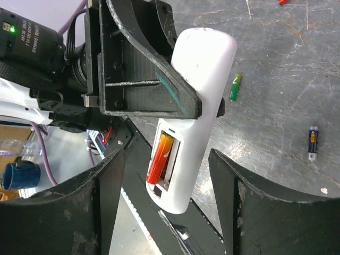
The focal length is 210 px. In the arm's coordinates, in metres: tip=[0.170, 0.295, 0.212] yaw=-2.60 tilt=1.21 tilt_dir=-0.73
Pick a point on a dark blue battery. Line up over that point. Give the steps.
Dark blue battery: at (313, 142)
Where the gripper would land: (172, 154)
Error right in the picture ≈ 0.081 m
Error up in the picture ≈ 0.021 m
Picture right, in the arm's axes = (cos(yaw), sin(yaw)) = (cos(-2.60), sin(-2.60)) = (-0.857, -0.516)
Picture up, in the arm's axes = (-sin(yaw), cos(yaw)) = (0.516, -0.857)
Move = error right · picture right + error up · picture up = 0.081 · (-0.857, -0.516) + 0.021 · (0.516, -0.857) = (-0.059, -0.060) m
Goal = tip + move = (0.170, 0.295) + (-0.059, -0.060) = (0.111, 0.235) m
Length of the move = √((-0.059)² + (-0.060)²) = 0.084 m
Already lined up (within 0.02 m)? 0.084 ≥ 0.02, so no
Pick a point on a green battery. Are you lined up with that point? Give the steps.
Green battery: at (234, 86)
Where the gripper would land: (172, 154)
Error right in the picture ≈ -0.009 m (measured in the arm's xy plane; from this camera angle, the point appears right of the landing spot)
Error up in the picture ≈ 0.119 m
Picture right, in the arm's axes = (cos(yaw), sin(yaw)) = (cos(-2.60), sin(-2.60)) = (-0.857, -0.516)
Picture up, in the arm's axes = (-sin(yaw), cos(yaw)) = (0.516, -0.857)
Move = error right · picture right + error up · picture up = -0.009 · (-0.857, -0.516) + 0.119 · (0.516, -0.857) = (0.069, -0.097) m
Goal = tip + move = (0.170, 0.295) + (0.069, -0.097) = (0.239, 0.198) m
Length of the move = √(0.069² + (-0.097)²) = 0.119 m
Lined up (within 0.02 m)? 0.119 ≥ 0.02, so no
